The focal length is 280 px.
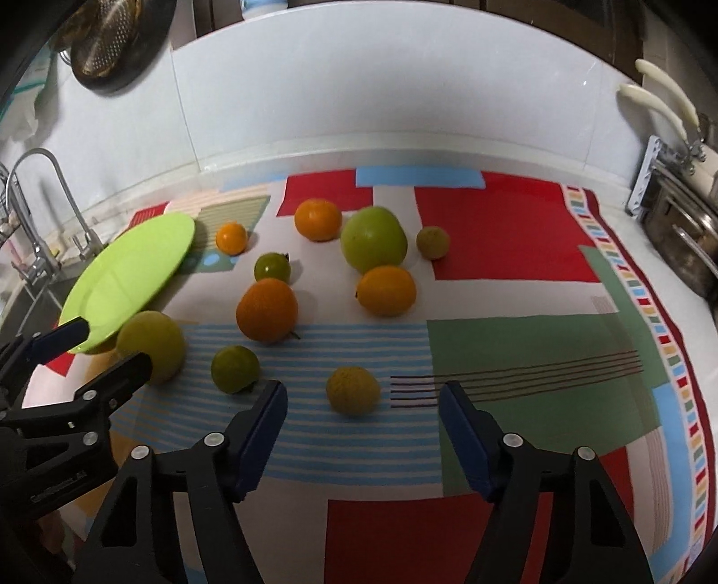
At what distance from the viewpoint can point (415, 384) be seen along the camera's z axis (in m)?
0.15

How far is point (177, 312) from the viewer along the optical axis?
0.645ft

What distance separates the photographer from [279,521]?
10.3 centimetres

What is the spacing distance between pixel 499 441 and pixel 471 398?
76mm

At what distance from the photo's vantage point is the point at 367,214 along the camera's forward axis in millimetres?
185

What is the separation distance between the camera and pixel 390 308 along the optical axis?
0.17 metres

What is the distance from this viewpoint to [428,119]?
0.919ft

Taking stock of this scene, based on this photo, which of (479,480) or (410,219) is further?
(410,219)

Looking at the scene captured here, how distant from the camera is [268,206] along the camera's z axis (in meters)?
0.29

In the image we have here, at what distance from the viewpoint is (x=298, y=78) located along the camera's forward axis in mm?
239

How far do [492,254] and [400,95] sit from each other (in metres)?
0.22

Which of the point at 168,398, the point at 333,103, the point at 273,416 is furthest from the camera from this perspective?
the point at 333,103

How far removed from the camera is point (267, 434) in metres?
0.09

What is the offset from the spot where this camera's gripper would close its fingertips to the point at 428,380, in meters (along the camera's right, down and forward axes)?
(0.037, 0.004, 0.023)

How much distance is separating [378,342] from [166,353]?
13.6cm

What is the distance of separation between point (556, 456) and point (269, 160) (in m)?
0.39

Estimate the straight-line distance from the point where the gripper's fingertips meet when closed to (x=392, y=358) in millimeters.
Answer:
38

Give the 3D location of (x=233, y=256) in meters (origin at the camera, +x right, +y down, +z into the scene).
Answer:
(-0.123, -0.050, 0.240)

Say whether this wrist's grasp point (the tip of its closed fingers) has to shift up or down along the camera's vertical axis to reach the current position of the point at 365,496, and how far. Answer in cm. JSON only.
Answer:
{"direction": "down", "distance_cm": 5.4}

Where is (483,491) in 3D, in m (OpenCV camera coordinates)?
(0.035, 0.052, 0.061)

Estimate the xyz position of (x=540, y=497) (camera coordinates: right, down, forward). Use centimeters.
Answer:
(9.4, 10.0, 9.8)

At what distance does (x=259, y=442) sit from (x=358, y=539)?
0.246 ft

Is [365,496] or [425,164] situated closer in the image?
[365,496]

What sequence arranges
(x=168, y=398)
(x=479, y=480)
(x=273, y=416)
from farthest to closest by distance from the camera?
(x=168, y=398) > (x=273, y=416) > (x=479, y=480)

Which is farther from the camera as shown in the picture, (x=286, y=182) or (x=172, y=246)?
(x=286, y=182)

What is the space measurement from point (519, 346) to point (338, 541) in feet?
0.52

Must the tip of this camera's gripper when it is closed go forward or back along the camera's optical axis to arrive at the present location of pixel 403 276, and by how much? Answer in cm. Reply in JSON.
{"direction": "forward", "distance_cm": 4.0}
